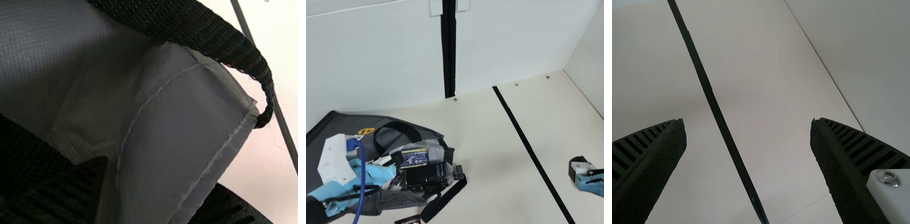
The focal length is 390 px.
**Question:** Give me the range from the camera to pixel (266, 7). Round it.
**Answer:** about 62 centimeters

**Question:** Give me the range from the camera to pixel (267, 49). Round it.
**Answer:** about 58 centimeters

**Question:** Give me the range from the camera to pixel (246, 153). Round it.
**Answer:** about 46 centimeters

**Question:** Give me the range from the camera to pixel (238, 13). Round it.
**Answer:** about 57 centimeters

**Question:** Give me the range from the camera to pixel (259, 182). Round it.
**Answer:** about 45 centimeters

**Question:** What is the true 3D distance from pixel (238, 13) to pixel (259, 182)? Round it.
**Answer:** about 26 centimeters

